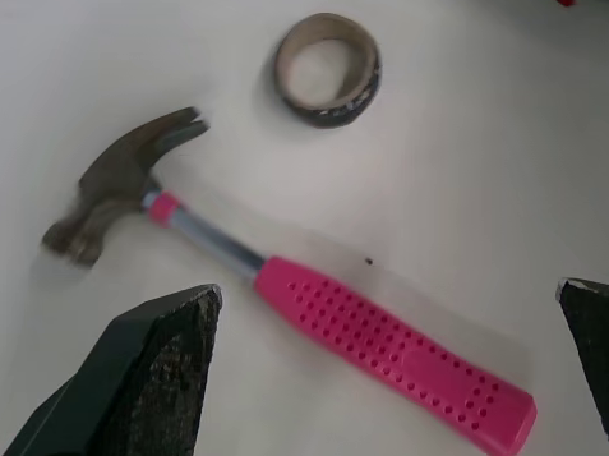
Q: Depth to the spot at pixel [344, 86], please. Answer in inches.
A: roughly 8 in
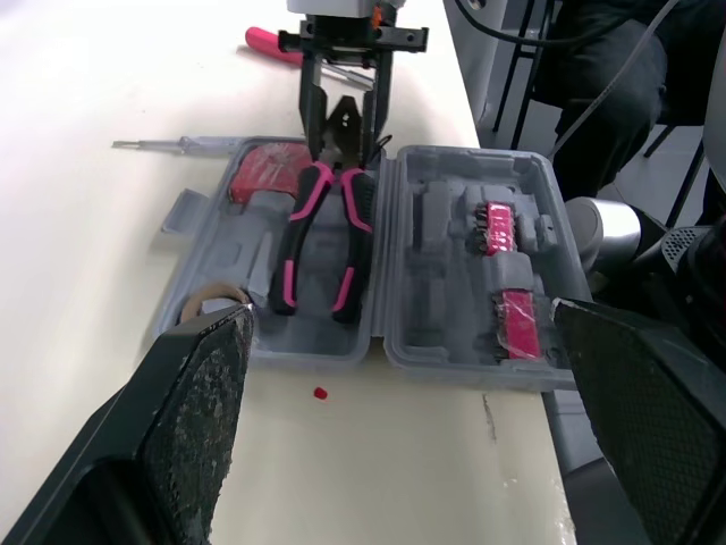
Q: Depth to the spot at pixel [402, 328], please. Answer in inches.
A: roughly 10 in
